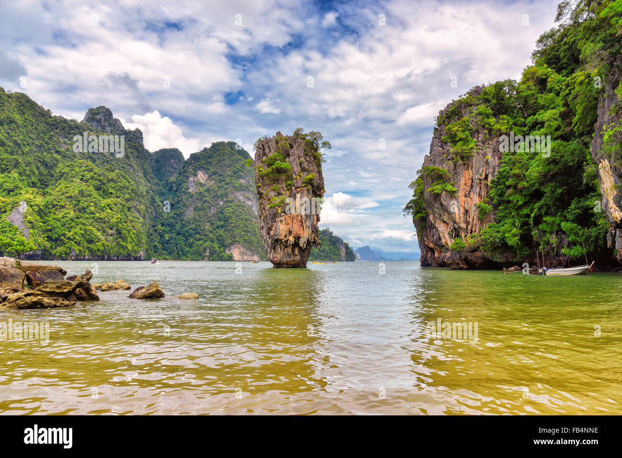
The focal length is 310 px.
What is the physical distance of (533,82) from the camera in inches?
1613

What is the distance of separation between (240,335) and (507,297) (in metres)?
12.9

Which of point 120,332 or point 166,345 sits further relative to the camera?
point 120,332

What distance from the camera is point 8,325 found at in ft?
30.5

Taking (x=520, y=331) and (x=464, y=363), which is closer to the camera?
(x=464, y=363)

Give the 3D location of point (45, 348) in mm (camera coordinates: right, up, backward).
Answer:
(-5741, -2589, -6777)

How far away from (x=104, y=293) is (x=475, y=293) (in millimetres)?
20654

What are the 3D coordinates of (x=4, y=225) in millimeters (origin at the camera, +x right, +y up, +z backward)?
(-64277, 702, -65688)

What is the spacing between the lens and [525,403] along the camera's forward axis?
4.03 meters

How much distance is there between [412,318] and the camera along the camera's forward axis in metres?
10.1

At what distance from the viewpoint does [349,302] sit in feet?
45.8

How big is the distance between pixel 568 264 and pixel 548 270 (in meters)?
5.32

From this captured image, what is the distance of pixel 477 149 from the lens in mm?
42781

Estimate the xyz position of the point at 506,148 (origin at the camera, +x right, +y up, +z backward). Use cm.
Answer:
(2590, 1069, -4141)

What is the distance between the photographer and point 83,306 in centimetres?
1329

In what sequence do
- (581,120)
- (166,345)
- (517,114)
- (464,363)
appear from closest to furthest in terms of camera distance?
(464,363), (166,345), (581,120), (517,114)

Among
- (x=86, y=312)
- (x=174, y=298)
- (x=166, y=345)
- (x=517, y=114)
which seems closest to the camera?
(x=166, y=345)

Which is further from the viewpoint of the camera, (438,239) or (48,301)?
(438,239)

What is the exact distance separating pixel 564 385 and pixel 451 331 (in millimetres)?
3654

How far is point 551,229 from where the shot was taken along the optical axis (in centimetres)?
3094

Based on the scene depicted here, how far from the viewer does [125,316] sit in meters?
10.8
